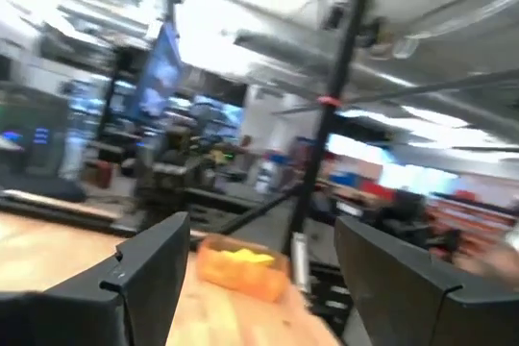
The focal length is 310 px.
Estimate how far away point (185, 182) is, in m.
0.570
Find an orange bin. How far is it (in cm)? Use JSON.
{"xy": [259, 279], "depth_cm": 61.7}
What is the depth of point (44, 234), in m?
0.631
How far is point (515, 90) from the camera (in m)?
3.809
